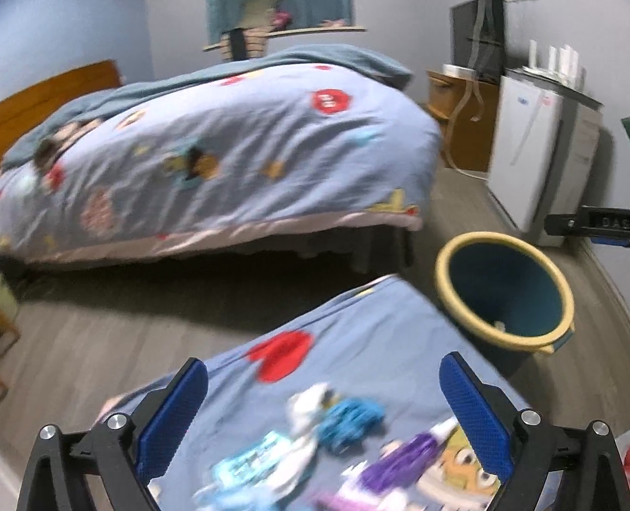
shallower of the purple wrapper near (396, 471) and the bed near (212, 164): purple wrapper
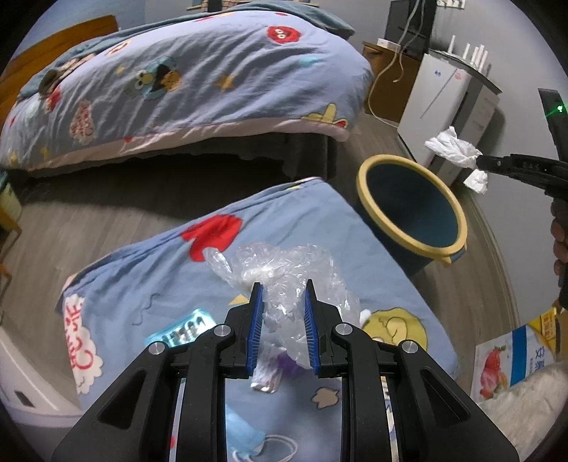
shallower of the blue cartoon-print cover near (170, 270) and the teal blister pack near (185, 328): teal blister pack
